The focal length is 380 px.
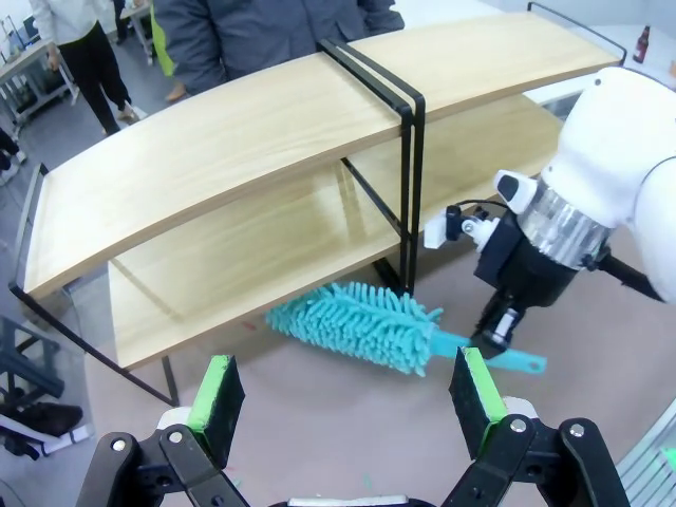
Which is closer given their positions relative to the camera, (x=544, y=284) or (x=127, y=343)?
(x=544, y=284)

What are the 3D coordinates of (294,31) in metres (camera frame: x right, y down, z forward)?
(-0.087, -0.456, 0.672)

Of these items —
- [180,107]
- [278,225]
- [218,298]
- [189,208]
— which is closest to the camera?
[189,208]

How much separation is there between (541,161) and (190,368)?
0.66 m

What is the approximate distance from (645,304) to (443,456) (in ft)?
1.53

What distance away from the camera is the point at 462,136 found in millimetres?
586

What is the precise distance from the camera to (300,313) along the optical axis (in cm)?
50.0

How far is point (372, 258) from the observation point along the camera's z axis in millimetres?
477

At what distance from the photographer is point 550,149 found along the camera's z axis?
54.8 cm

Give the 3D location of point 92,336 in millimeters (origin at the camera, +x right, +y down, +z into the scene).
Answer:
(-914, 288, 1206)

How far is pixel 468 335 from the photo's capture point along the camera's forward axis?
56.2cm

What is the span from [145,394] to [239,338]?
193 millimetres

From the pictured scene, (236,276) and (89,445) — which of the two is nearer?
(236,276)

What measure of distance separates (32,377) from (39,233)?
125.8 cm

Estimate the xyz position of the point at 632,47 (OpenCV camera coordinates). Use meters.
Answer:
(1.385, -0.998, 1.207)

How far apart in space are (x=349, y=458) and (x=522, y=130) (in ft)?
1.94

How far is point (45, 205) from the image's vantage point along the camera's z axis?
1.149ft

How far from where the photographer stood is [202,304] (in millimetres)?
460

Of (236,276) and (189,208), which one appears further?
(236,276)

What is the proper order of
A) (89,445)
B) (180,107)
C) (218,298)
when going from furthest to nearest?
(89,445) → (218,298) → (180,107)

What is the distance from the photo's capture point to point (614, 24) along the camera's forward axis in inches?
55.37

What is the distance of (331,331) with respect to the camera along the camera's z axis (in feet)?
1.57

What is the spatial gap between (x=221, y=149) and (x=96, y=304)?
1.28m
